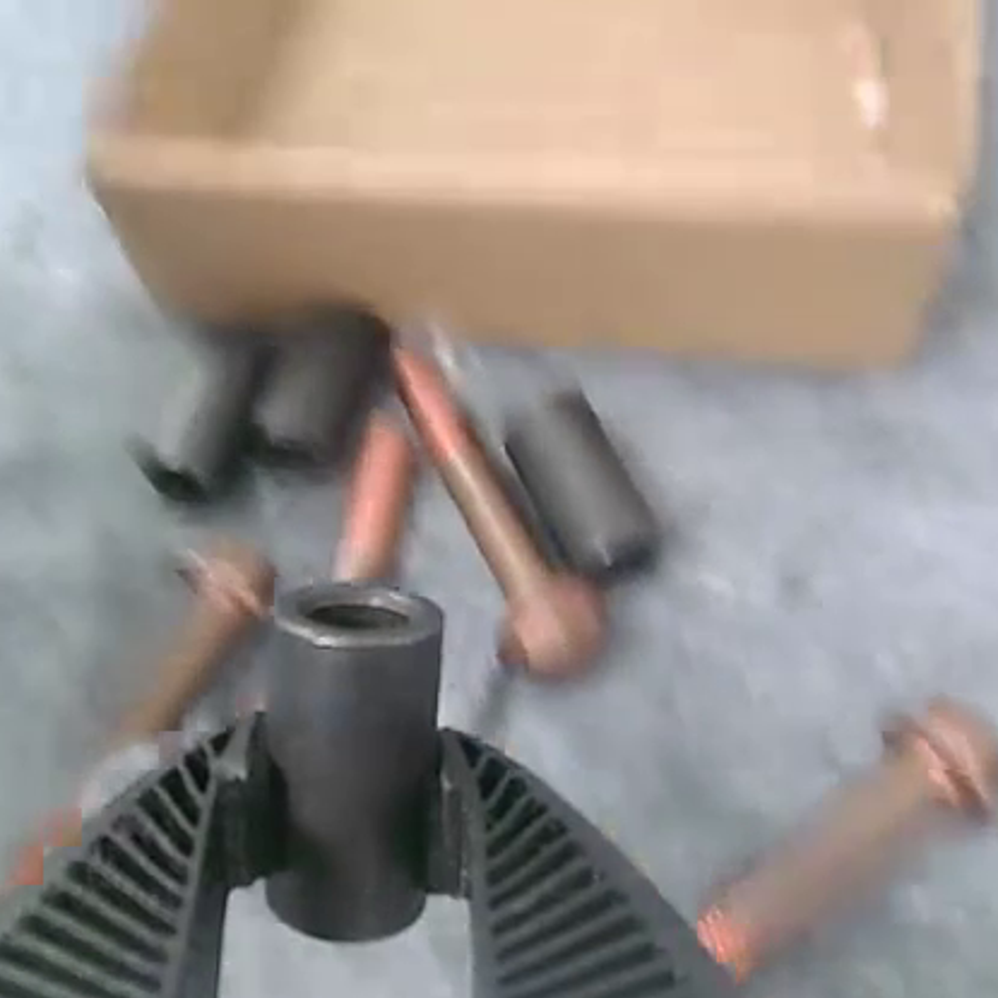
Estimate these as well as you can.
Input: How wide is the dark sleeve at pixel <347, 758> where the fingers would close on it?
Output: 1.8 cm
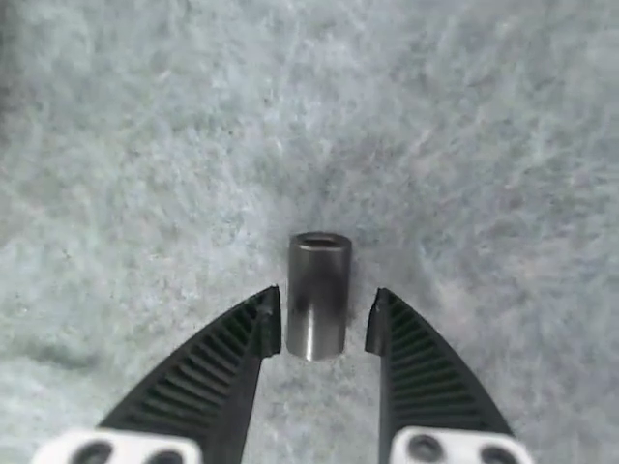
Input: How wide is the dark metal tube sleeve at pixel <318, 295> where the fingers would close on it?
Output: 1.7 cm
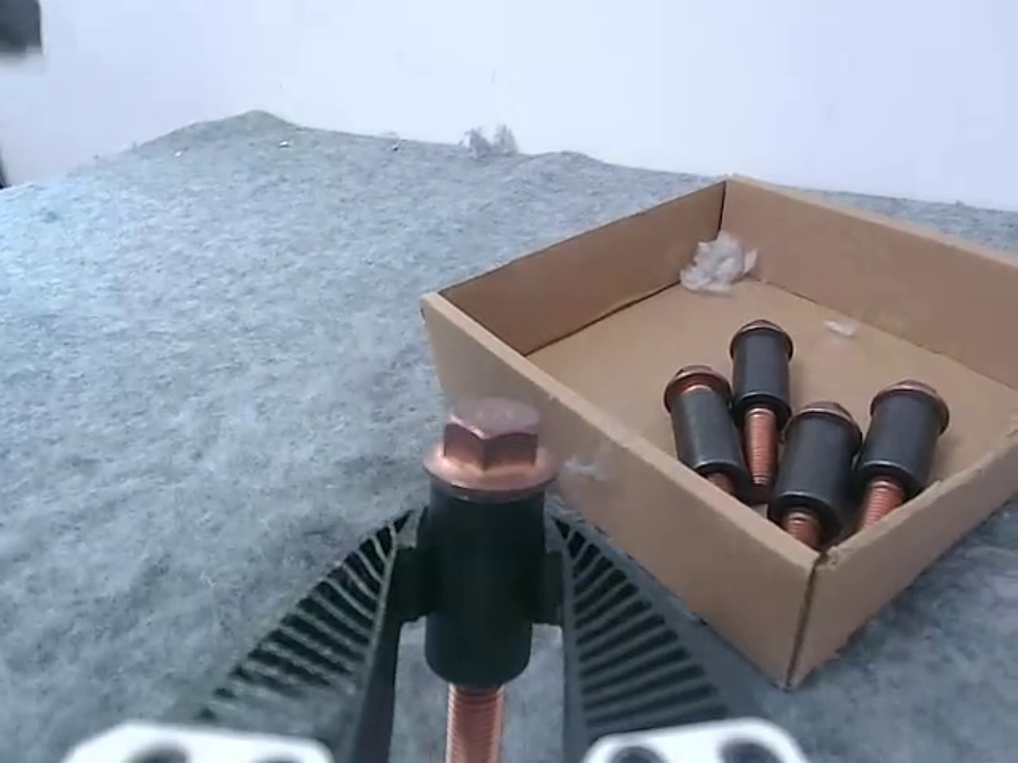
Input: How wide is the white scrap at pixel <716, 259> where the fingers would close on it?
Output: 2.1 cm
